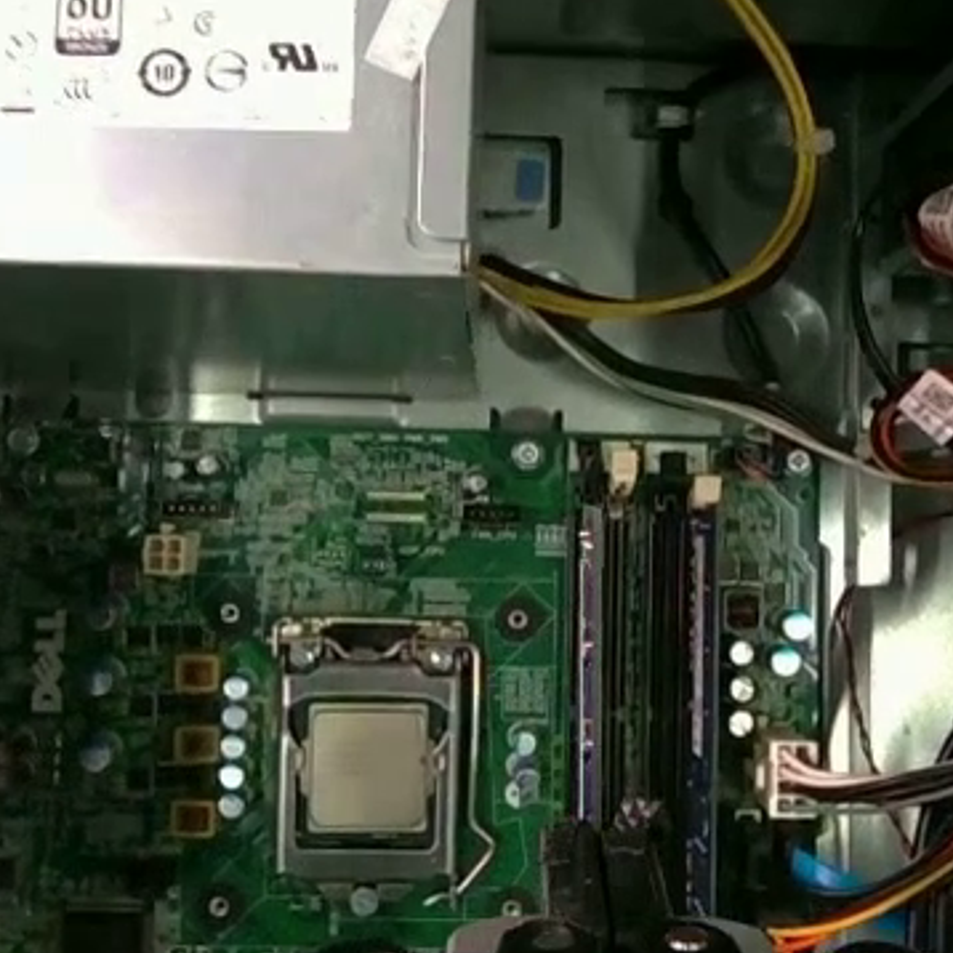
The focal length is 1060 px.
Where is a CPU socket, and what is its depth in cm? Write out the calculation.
Position in the image: (374, 704)
Edges: (375, 621), (375, 882)
Span in pixels = 882 - 621 = 261 px
True span ≈ 6.6 cm
Distance = focal length × true span / span in pixels = 1060 × 6.6 / 261 = 26.8 cm
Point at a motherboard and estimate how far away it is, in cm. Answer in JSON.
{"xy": [267, 693], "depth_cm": 27.3}
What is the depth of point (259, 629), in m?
0.275
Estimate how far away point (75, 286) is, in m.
0.152
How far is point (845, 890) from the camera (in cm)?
23.7
